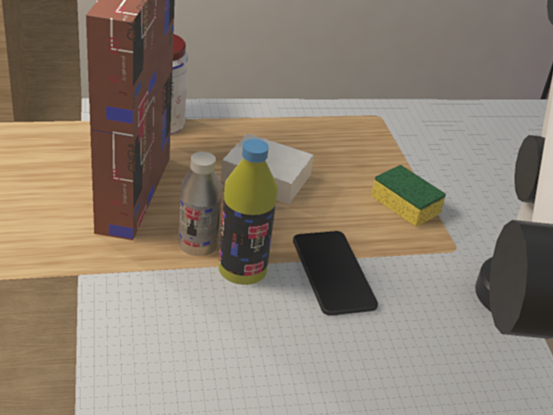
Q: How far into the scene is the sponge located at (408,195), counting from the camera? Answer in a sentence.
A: The distance from the camera to the sponge located at (408,195) comes out to 45.7 inches.
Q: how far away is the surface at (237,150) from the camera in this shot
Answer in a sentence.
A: The surface at (237,150) appears at a camera distance of 47.4 inches.
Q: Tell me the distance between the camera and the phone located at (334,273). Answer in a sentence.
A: The scene depth at the phone located at (334,273) is 41.5 inches.
